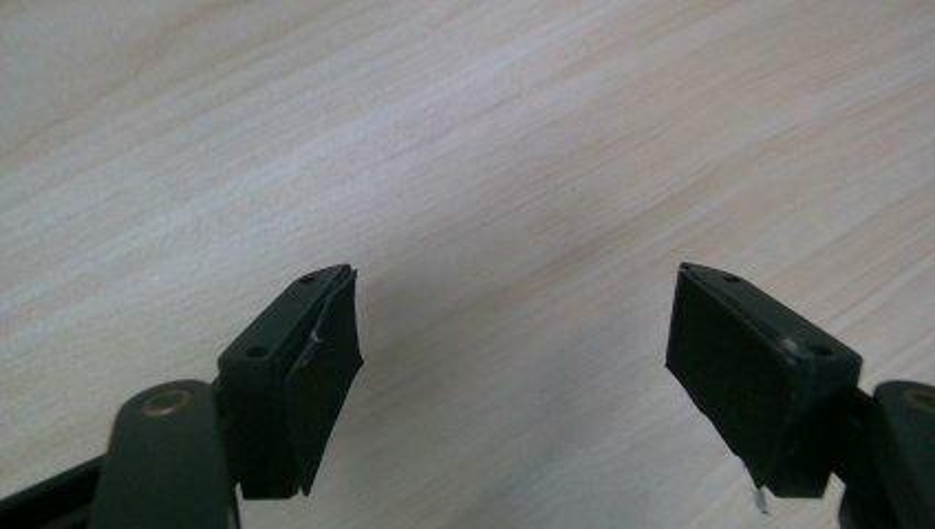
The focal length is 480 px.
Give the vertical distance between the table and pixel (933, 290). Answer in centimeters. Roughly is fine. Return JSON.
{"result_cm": 0}
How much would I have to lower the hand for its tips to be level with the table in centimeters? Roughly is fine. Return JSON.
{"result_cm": 2}
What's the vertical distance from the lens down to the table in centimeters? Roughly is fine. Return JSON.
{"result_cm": 13}
